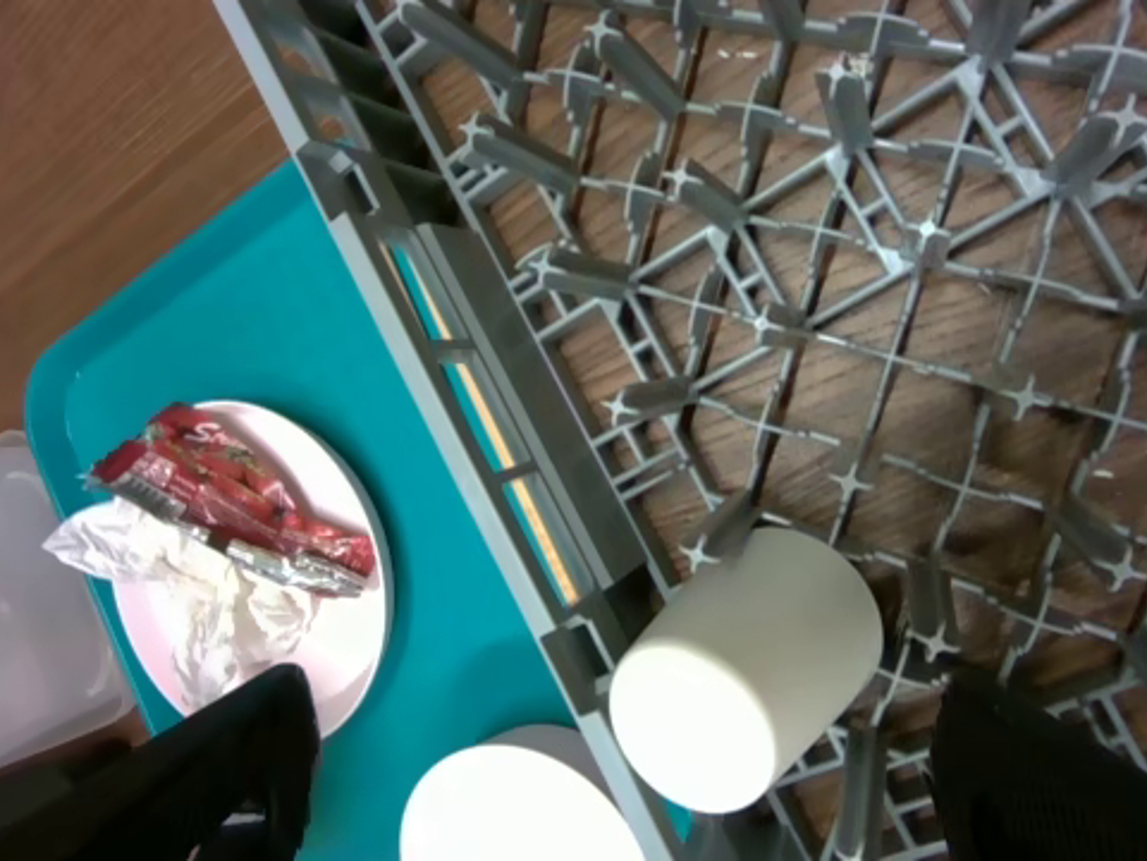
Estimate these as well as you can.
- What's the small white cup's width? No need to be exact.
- 6 cm
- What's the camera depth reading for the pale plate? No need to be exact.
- 41 cm
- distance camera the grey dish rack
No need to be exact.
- 28 cm
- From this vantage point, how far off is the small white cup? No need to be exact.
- 23 cm
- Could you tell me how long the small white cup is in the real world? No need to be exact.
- 10 cm
